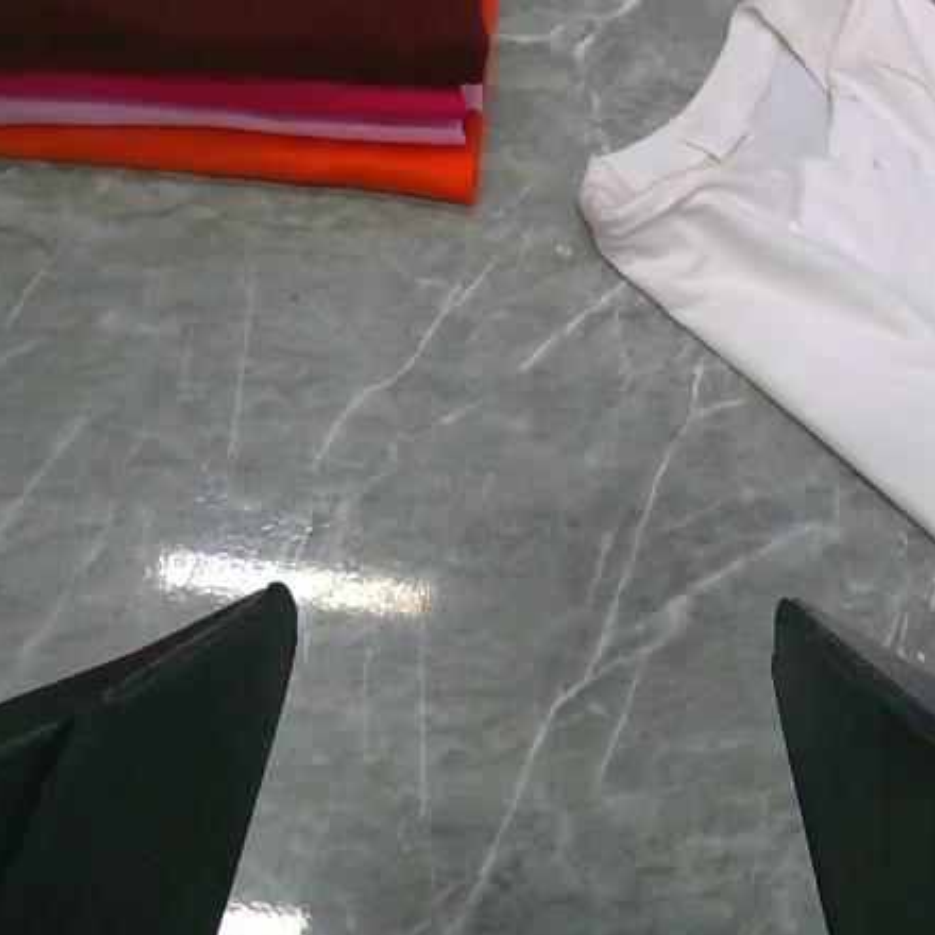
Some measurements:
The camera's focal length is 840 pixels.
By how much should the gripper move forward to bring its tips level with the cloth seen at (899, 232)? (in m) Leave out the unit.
0.318
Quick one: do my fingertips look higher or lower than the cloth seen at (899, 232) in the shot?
lower
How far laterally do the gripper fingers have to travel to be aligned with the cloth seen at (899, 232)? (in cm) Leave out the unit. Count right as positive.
18.1
